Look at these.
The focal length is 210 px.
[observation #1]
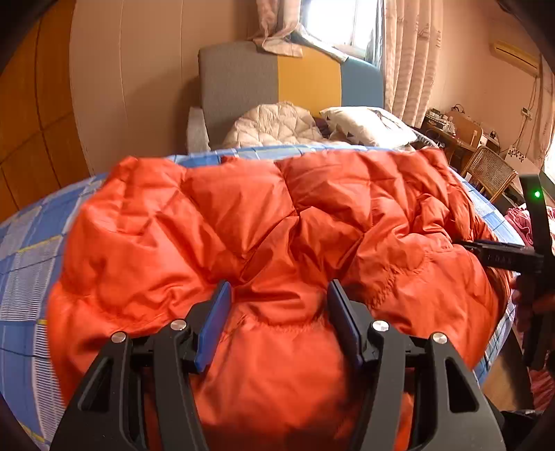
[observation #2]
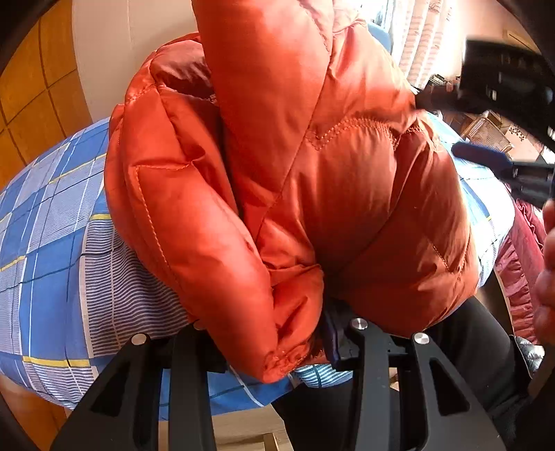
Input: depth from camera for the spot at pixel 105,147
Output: Around 32.4cm.
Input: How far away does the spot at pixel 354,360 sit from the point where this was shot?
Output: Its depth is about 6.7cm.
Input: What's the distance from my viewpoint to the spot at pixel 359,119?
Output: It's about 6.2cm away.
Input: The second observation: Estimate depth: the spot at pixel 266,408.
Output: About 50.7cm from the camera.
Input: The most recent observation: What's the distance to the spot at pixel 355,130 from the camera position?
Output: About 6.2cm from the camera.
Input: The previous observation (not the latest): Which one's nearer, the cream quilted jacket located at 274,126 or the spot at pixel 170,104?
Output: The cream quilted jacket located at 274,126 is in front.
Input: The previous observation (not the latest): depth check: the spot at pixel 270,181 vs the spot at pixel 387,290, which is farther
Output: It's the spot at pixel 270,181.
